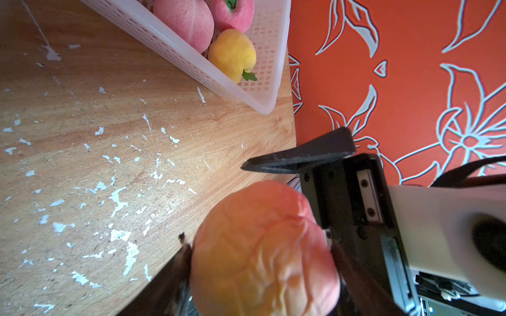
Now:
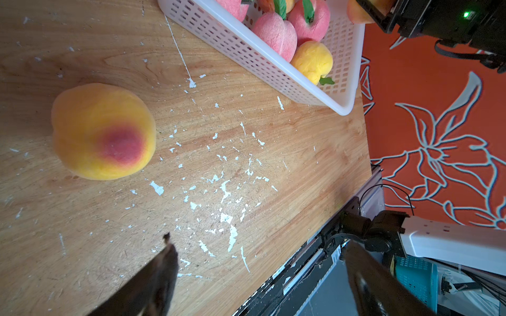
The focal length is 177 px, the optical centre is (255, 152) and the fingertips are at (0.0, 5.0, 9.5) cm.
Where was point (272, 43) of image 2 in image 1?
[178, 21]
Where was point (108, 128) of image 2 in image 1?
out of view
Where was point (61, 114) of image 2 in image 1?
out of view
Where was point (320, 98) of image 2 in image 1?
[236, 95]
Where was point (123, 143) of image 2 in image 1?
out of view
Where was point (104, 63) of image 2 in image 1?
out of view
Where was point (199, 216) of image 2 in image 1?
[71, 240]
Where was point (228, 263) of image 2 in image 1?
[125, 290]
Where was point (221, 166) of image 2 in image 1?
[111, 170]
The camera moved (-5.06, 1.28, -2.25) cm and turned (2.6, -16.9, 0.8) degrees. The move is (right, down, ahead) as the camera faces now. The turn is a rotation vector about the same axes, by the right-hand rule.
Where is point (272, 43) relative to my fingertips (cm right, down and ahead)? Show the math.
Match in image 1: (178, 21)
Lens distortion: small
Without the rotation = (178, 21) rotated by (-2.6, 16.9, -0.8) degrees = (234, 43)
Shift in x = 234 - 272 = -38 px
Pixels from centre = 234 - 255 = -21 px
Depth = (focal length * move right - pixels from centre * move ahead) / shift = (177 * (-5.06) - (-21) * (-2.25)) / (-38) = (-895.62 - 47.25) / (-38) = -942.87 / (-38) = 24.8 cm
Right of the camera: about 2.3 cm
Down from the camera: about -14.3 cm
Offset = (right, down, depth) - fingertips = (2.3, -14.3, 24.8) - (0.0, 5.0, 9.5) = (2.3, -19.3, 15.3) cm
Would closing now pinch that exact spot? no
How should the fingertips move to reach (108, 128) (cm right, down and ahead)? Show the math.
Match in image 1: out of view, so can't triangulate
Depth by eye: about 13.6 cm
Right of the camera: about -11.4 cm
Down from the camera: about -1.7 cm
Offset = (right, down, depth) - fingertips = (-11.4, -1.7, 13.6) - (0.0, 5.0, 9.5) = (-11.4, -6.7, 4.1) cm
Would closing now pinch that exact spot? no
